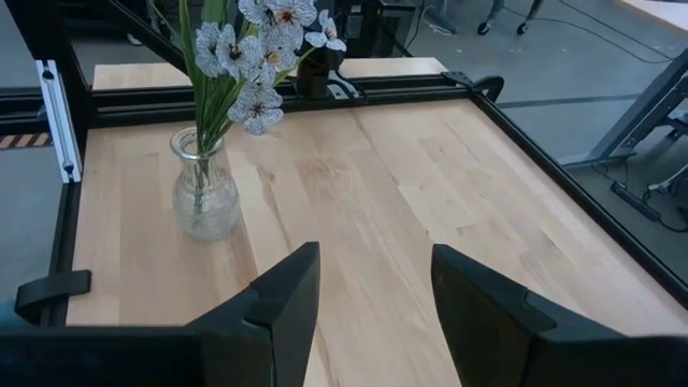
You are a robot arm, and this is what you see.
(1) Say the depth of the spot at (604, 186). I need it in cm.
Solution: 209 cm
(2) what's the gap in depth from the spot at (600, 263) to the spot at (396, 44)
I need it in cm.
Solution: 191 cm
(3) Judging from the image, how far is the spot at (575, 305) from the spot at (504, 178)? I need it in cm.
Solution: 23 cm
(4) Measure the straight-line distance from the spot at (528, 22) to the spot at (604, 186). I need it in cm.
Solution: 233 cm
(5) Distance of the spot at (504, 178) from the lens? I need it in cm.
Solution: 60 cm
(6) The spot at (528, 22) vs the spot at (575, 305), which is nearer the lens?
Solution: the spot at (575, 305)
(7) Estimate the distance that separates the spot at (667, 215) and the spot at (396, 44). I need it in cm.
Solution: 196 cm
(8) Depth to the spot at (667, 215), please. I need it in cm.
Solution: 200 cm
